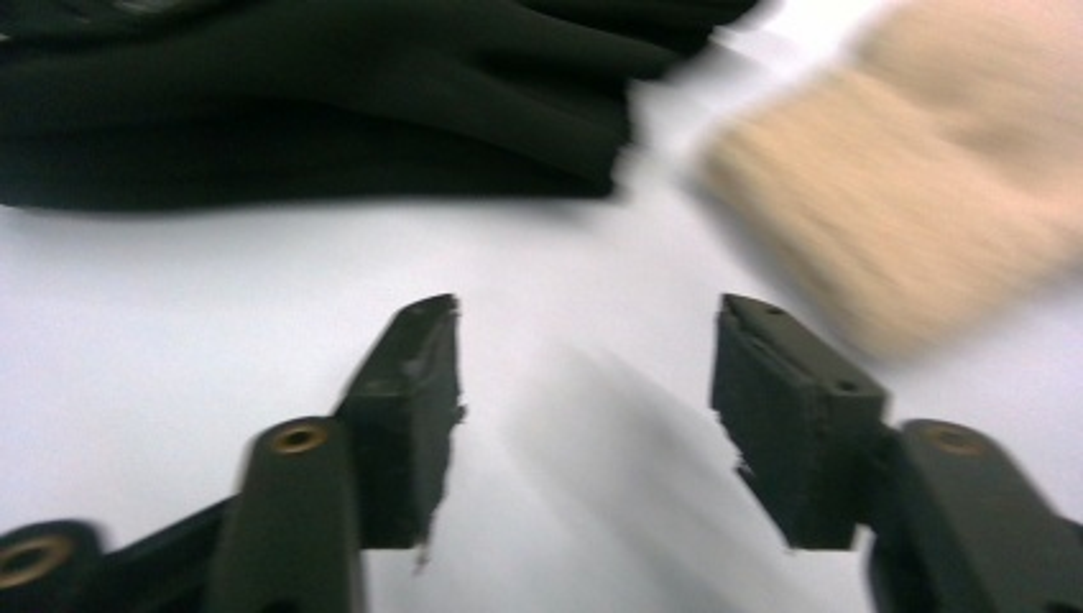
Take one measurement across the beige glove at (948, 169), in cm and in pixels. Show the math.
Real span ≈ 7.8 cm
Opposite edges: (855, 43), (1034, 286)
Span in the image = √((1034 - 855)² + (286 - 43)²) = 302 px
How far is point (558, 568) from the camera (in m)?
0.11
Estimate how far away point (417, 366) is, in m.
0.07
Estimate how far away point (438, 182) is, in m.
0.16
